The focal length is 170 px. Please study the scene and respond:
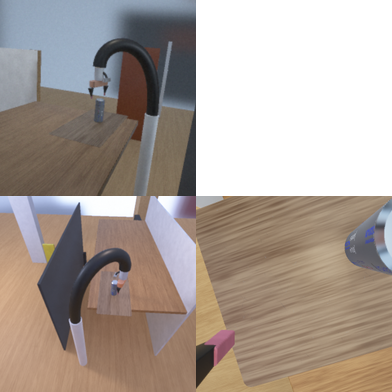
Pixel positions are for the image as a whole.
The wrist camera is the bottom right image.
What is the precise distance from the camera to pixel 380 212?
3.18 inches

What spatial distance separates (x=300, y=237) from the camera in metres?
0.216

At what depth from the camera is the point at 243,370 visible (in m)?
0.273

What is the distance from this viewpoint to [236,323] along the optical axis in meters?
0.260

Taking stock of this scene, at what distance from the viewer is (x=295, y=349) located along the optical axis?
0.253m

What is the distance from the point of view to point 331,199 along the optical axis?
0.645 ft

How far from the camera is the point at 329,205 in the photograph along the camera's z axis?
7.84 inches

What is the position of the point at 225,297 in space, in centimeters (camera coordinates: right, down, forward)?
(-9.5, 0.0, 25.4)

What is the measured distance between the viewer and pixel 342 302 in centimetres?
22.6

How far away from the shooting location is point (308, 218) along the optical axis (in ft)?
0.682
